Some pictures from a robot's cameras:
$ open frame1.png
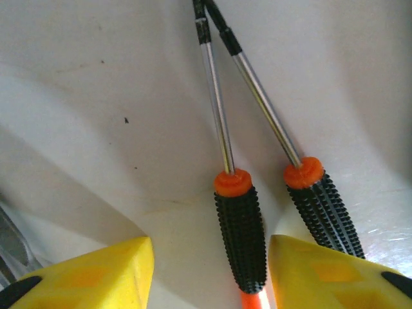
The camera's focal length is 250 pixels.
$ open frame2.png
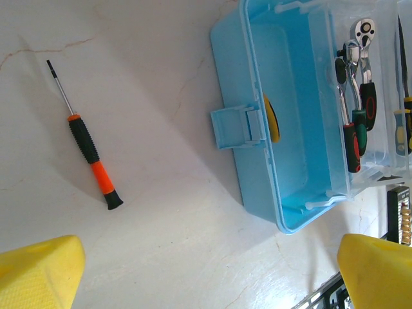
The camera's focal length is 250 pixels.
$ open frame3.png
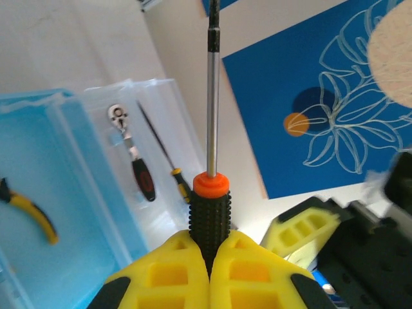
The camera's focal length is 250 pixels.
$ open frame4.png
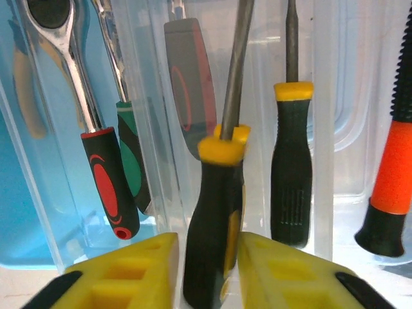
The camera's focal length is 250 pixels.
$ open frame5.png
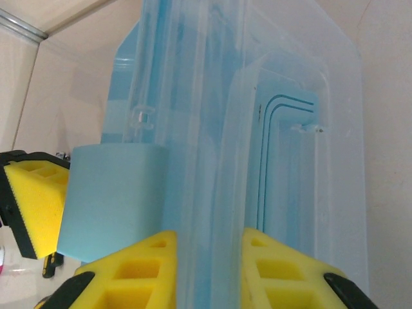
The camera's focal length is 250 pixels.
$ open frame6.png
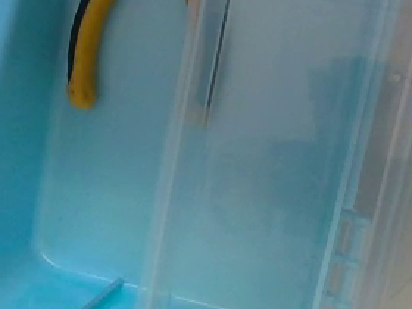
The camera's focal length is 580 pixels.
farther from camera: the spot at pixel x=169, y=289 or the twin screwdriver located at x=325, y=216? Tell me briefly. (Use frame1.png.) The more distant is the spot at pixel x=169, y=289.
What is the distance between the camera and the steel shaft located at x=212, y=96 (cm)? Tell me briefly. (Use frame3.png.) The depth is 7.7 centimeters.
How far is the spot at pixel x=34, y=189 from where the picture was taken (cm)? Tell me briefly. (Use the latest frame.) 29.4 centimeters from the camera.
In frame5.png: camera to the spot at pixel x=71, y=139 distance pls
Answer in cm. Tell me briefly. Somewhere near 48.1 centimeters.
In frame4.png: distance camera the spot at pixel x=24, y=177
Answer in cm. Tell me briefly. That's 23.5 centimeters.
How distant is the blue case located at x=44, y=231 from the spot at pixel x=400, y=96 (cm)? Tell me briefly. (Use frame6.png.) The distance is about 18.6 centimeters.
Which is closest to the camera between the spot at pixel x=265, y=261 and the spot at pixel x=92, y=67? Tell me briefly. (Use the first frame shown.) It looks like the spot at pixel x=92, y=67 is nearer.
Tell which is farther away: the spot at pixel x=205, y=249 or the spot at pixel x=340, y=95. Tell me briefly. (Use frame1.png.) Looks like the spot at pixel x=205, y=249.
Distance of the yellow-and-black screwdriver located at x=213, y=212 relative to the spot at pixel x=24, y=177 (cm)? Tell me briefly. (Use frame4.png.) 23.1 centimeters or so.
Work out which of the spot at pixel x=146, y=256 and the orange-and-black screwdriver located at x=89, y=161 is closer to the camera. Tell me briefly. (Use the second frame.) The closer one is the orange-and-black screwdriver located at x=89, y=161.
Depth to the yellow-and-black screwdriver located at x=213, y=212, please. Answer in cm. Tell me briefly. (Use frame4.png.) Depth: 8.1 centimeters.
